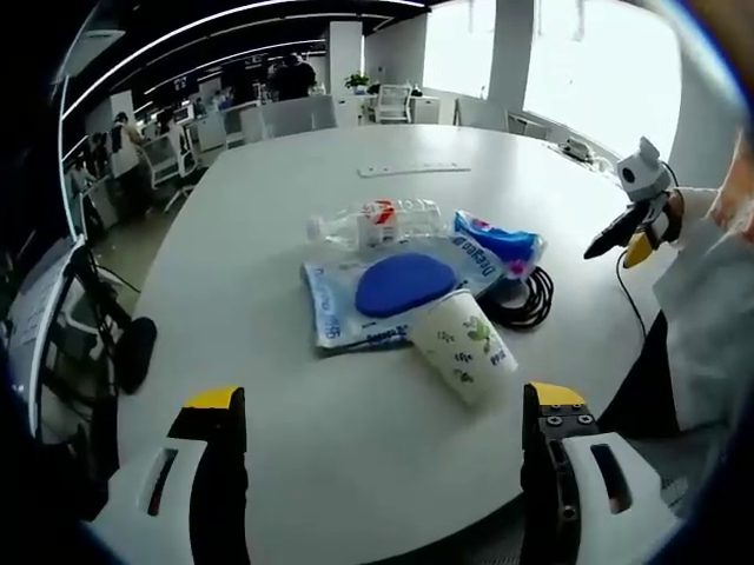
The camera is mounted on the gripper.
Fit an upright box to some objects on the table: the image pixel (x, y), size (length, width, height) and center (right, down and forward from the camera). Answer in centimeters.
1. white paper cup: [456, 338], [8.0, 5.3, 6.3], [6.6, 6.1, 19.0] cm

